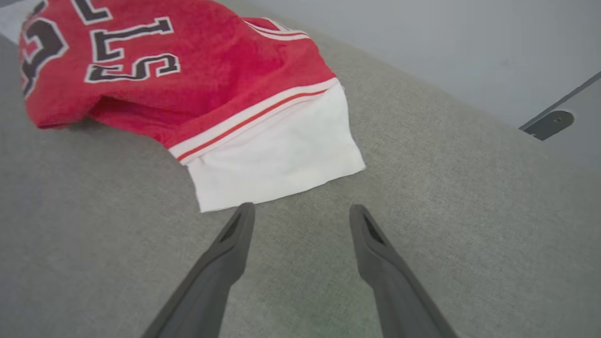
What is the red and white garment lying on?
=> It is lying on a flat grey surface.
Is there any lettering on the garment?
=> Yes, the garment has lettering on it.
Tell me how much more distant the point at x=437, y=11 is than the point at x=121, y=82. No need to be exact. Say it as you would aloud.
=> one hundred ninety millimetres
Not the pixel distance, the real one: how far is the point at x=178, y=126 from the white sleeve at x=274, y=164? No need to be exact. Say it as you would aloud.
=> eighty-seven millimetres
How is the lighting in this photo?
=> The lighting is soft and fairly even, with no harsh shadows.
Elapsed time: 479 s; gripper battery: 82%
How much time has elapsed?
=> 479 s
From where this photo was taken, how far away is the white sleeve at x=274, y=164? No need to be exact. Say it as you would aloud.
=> one hundred ninety-nine millimetres
